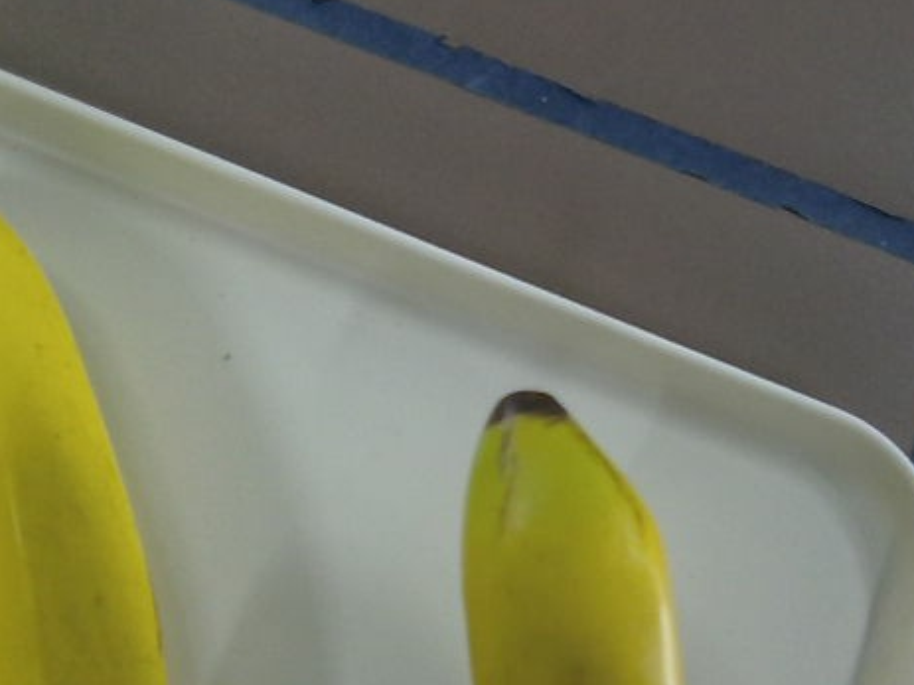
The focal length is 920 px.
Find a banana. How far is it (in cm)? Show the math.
Position in the image: (575, 650)
Edges: (468, 639), (674, 620)
Span in the image = √((674 - 468)² + (639 - 620)²) = 207 px
Real span ≈ 2.9 cm
Distance = focal length · real span / span in the image = 920 · 2.9 / 207 = 12.9 cm
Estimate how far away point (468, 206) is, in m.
0.202
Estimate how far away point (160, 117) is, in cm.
19.7
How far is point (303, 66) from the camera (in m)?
0.203
